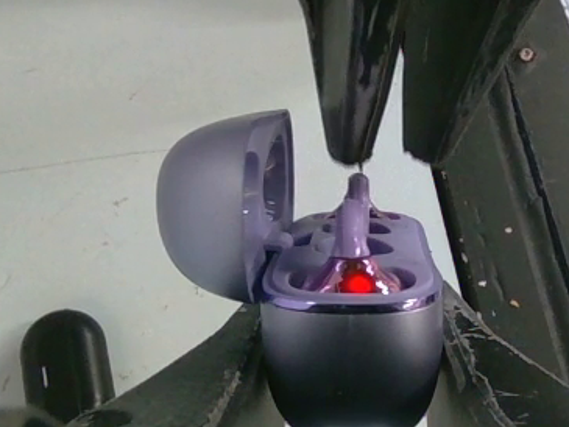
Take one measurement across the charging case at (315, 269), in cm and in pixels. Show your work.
True span ≈ 5.3 cm
Opposite edges: (212, 124), (420, 417)
Span in pixels = √((420 − 212)² + (417 − 124)²) = 359 px
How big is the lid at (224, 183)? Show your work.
True span ≈ 2.6 cm
Opposite edges: (224, 120), (224, 295)
Span in pixels = 295 − 120 = 175 px
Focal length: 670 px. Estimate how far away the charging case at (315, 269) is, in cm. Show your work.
Distance = focal length × true span ÷ span in pixels = 670 × 5.3 ÷ 359 = 9.9 cm
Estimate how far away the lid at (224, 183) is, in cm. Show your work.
Distance = focal length × true span ÷ span in pixels = 670 × 2.6 ÷ 175 = 10.0 cm
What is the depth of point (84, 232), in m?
0.369
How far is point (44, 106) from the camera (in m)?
0.397
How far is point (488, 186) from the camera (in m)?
0.412
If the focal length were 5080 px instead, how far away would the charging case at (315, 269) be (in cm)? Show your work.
Distance = focal length × true span ÷ span in pixels = 5080 × 5.3 ÷ 359 = 75.0 cm
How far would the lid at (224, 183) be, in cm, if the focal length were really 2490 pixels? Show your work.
Distance = focal length × true span ÷ span in pixels = 2490 × 2.6 ÷ 175 = 37.0 cm
